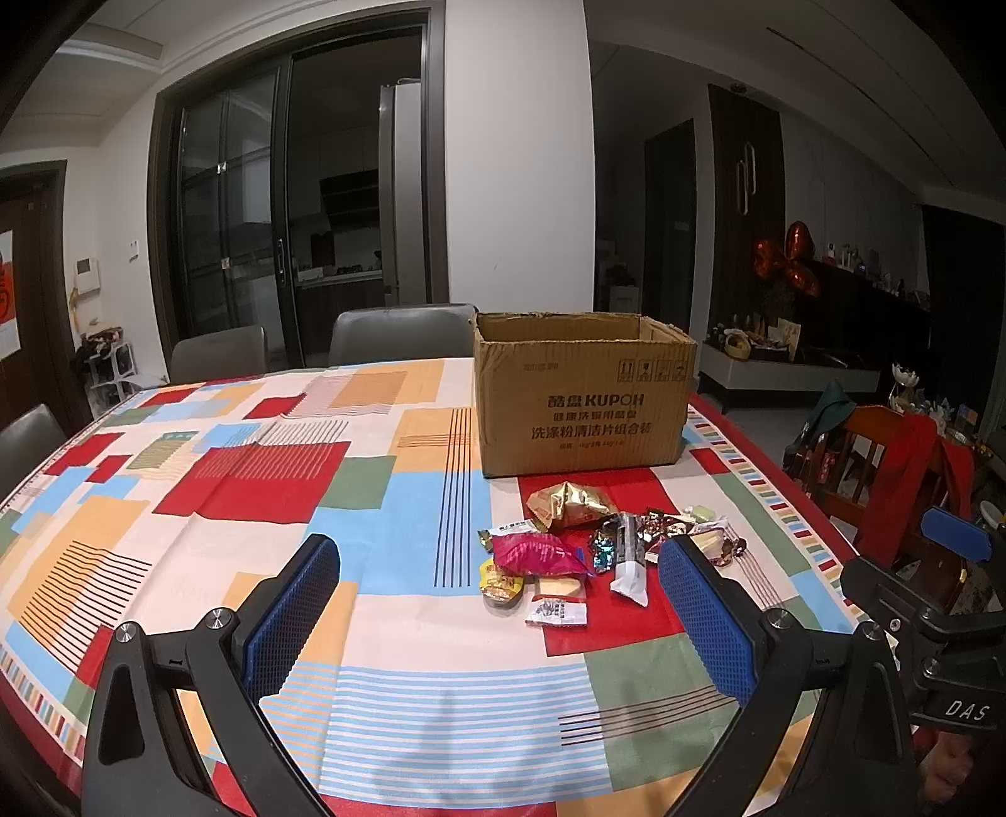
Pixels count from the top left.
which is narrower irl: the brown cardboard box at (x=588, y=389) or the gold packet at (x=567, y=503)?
gold packet

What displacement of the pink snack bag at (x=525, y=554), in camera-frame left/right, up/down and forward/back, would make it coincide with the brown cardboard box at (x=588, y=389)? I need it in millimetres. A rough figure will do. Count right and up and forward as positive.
[70, 131, 101]

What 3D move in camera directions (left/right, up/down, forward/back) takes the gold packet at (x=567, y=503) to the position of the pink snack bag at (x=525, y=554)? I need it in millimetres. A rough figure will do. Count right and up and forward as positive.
[-40, -28, -55]

